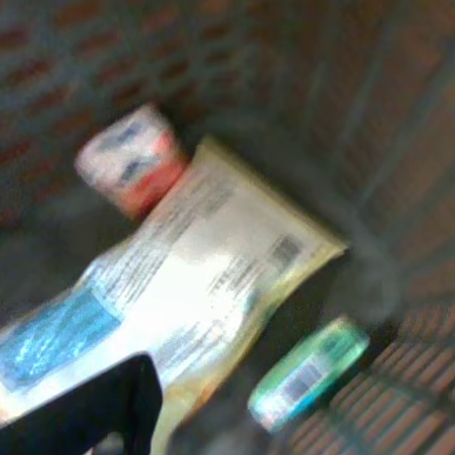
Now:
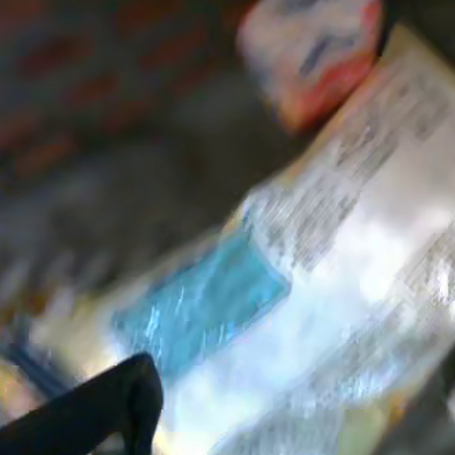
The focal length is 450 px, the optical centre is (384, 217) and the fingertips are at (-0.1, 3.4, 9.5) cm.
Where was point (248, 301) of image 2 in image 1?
[90, 329]
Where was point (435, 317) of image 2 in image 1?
[219, 326]
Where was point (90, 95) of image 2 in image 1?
out of view
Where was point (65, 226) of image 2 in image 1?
out of view
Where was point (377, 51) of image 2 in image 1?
[185, 160]
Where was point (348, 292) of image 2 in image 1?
[161, 317]
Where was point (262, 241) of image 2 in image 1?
[101, 291]
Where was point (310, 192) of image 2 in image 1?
[133, 257]
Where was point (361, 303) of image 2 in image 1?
[170, 323]
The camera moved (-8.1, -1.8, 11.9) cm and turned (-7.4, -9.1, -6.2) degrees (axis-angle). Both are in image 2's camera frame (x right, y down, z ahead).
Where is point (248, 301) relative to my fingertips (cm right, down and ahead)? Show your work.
Match in image 1: (90, 329)
Lens distortion: too large to triangulate
Depth by eye ~ 17.6 cm
Right of the camera = (x - centre x) * depth / focal length = (248 - 384) * 17.6 / 450 = -5.3 cm
Down from the camera = (y - centre y) * depth / focal length = (301 - 217) * 17.6 / 450 = 3.3 cm
Offset = (right, down, depth) - fingertips = (-5.3, 3.3, 17.6) - (-0.1, 3.4, 9.5) = (-5.2, -0.1, 8.1) cm
Between the fingers? no
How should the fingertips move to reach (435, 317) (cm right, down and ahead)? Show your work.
Match in image 1: (219, 326)
Lens distortion: small
Without the rotation = (219, 326) rotated by (7.4, 9.1, 6.2) degrees = (292, 249)
Parallax in x = 292 - 435 = -143 px
Pixels from centre = 292 - 384 = -92 px
Depth = (focal length * move right - pixels from centre * move ahead) / parallax = (450 * (-8.1) - (-92) * 11.9) / (-143) = (-3645 - (-1094.8)) / (-143) = -2550.2 / (-143) = 17.8 cm
Right of the camera = (x - centre x) * depth / focal length = (435 - 384) * 17.8 / 450 = 2.0 cm
Down from the camera = (y - centre y) * depth / focal length = (317 - 217) * 17.8 / 450 = 4.0 cm
Offset = (right, down, depth) - fingertips = (2.0, 4.0, 17.8) - (-0.1, 3.4, 9.5) = (2.1, 0.6, 8.3) cm
Between the fingers? no
